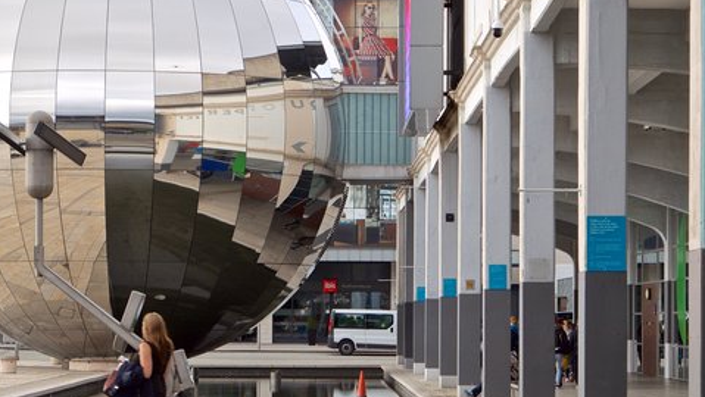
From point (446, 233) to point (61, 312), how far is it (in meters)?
11.4

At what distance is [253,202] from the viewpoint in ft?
79.3

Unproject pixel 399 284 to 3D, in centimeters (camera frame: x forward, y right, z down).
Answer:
(5328, 157, 287)

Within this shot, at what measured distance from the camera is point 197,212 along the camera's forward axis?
77.8 ft

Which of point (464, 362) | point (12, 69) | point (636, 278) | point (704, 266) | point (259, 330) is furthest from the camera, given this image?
point (259, 330)

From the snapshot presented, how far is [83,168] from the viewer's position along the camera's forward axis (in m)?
23.2

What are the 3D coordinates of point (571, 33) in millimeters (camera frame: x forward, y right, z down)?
(19811, 2710, -2048)

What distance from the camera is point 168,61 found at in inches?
916

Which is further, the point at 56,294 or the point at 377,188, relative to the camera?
the point at 377,188

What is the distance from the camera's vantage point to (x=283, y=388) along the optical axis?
34.4 meters

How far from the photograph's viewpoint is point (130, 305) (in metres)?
23.2

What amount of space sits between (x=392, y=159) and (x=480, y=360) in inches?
622

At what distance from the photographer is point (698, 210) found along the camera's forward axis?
36.3ft

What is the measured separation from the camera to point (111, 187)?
23301 millimetres

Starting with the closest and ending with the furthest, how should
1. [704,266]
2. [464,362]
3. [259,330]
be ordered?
1. [704,266]
2. [464,362]
3. [259,330]

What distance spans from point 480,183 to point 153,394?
1647 cm

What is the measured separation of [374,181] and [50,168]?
22.8m

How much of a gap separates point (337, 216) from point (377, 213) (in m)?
51.7

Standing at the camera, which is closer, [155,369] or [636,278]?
[155,369]

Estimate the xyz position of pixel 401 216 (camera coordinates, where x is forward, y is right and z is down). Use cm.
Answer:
(5446, 165, 63)

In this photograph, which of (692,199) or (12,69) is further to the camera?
(12,69)

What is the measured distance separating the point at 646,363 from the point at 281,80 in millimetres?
21196

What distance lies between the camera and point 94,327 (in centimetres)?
2576
